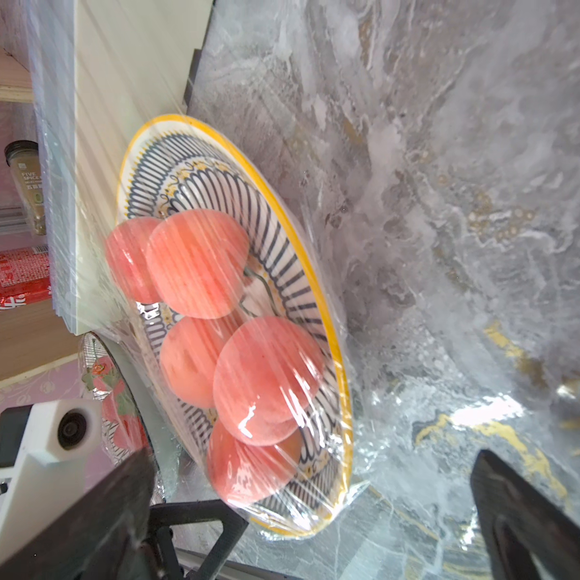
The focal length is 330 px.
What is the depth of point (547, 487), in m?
0.108
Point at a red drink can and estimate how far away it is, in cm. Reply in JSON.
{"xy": [9, 282], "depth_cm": 38.5}
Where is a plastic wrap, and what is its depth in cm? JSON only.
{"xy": [269, 381], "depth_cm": 12.5}
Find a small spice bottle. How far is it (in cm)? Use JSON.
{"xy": [30, 194], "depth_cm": 39.7}
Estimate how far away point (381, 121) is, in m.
0.114
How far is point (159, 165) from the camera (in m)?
0.181
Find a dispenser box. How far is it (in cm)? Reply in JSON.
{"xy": [135, 100], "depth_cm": 16.7}
